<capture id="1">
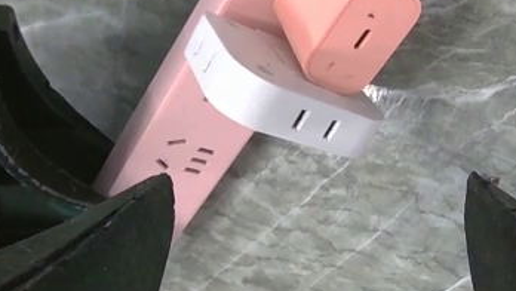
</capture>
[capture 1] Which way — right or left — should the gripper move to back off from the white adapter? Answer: Right.
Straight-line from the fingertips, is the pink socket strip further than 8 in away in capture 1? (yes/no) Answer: No.
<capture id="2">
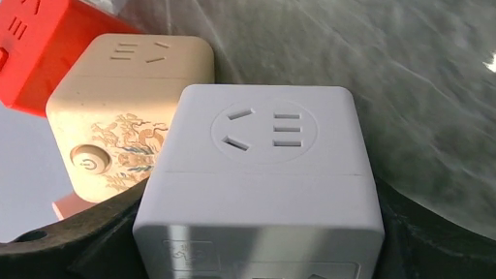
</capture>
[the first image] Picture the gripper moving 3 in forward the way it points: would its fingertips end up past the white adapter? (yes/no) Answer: Yes.
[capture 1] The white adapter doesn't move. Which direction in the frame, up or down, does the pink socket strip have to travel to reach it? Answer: Up.
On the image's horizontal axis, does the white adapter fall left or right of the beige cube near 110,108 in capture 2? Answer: Right.
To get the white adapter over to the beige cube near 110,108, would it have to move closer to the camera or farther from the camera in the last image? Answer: Farther.
